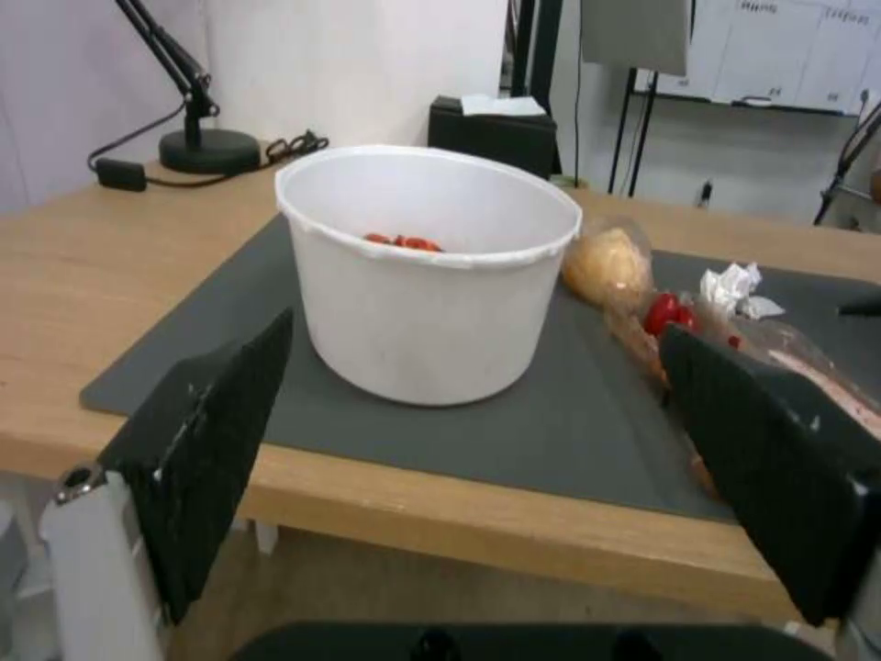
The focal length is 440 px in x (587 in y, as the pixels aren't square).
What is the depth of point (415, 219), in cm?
43.2
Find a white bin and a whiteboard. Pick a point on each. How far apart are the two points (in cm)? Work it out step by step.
White bin: at (418, 327), depth ≈ 26.0 cm
Whiteboard: at (797, 53), depth ≈ 244.4 cm
Offset across the image ≈ 229.6 cm
Depth offset = 244.4 - 26.0 = 218.4 cm
Distance = sqrt(offset across the image^2 + depth offset^2) = sqrt(229.6^2 + 218.4^2) = 316.9 cm
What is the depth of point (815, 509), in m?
0.074
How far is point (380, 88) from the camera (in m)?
0.843
